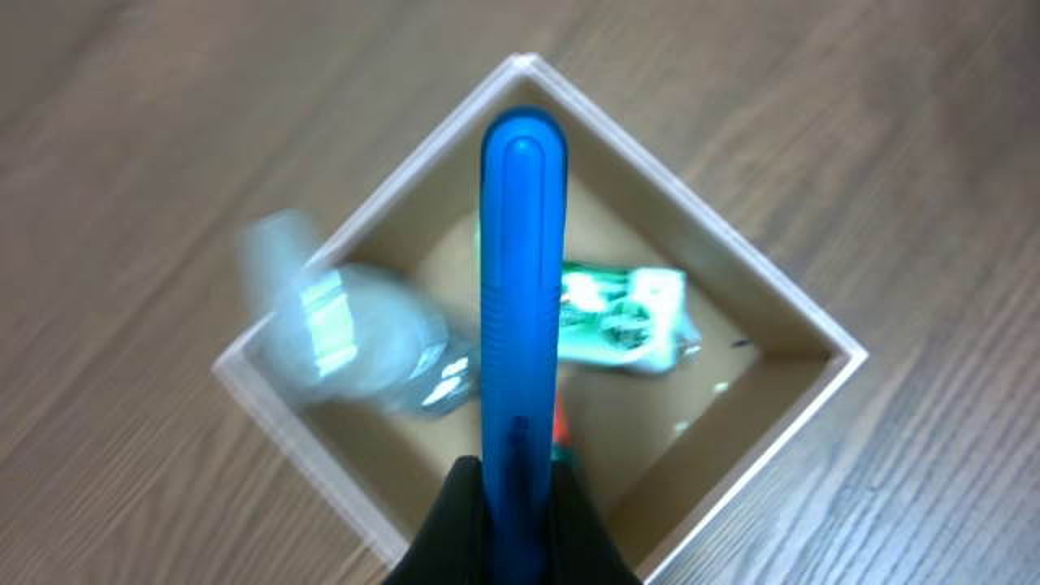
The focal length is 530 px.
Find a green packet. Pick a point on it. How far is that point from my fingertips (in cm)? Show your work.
Where the fingertips would meet: at (517, 481), depth ≈ 9.5 cm
Green packet: at (626, 324), depth ≈ 27.1 cm
Forward = object depth − fingertip depth = 27.1 − 9.5 = 17.6 cm
Right of the fingertips ≈ 5.4 cm
Down from the fingertips ≈ -1.8 cm
Total distance = √(forward² + right² + down²) = √(17.6² + 5.4² + (-1.8)²) = 18.5 cm
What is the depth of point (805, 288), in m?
0.305
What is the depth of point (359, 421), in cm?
28.1
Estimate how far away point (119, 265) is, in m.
0.346
